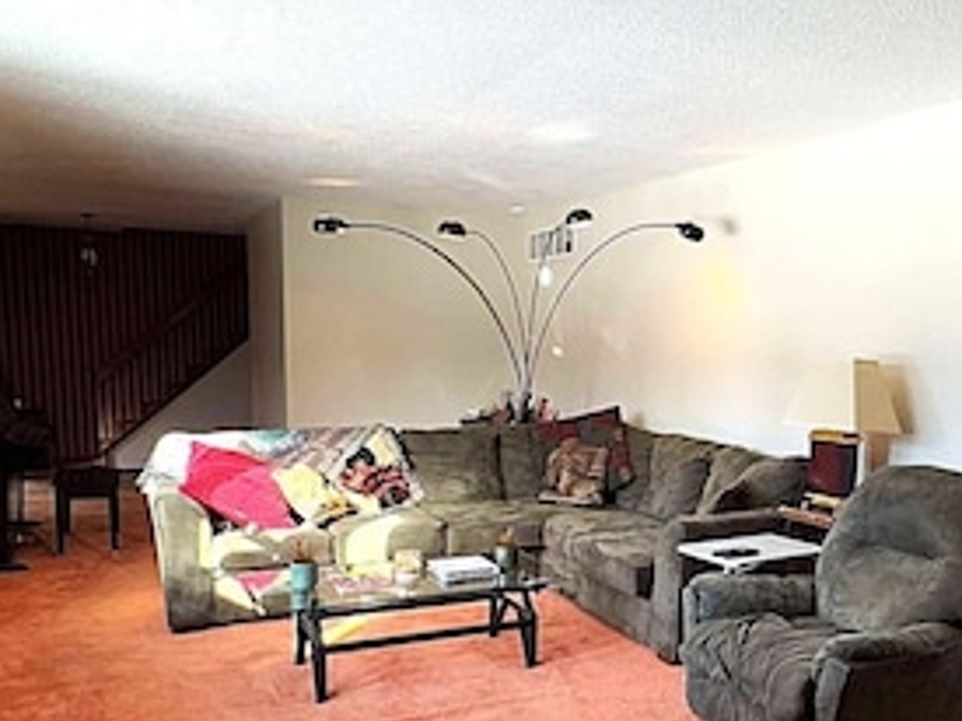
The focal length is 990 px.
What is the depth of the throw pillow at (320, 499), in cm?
492.8
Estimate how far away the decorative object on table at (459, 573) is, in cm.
415.8
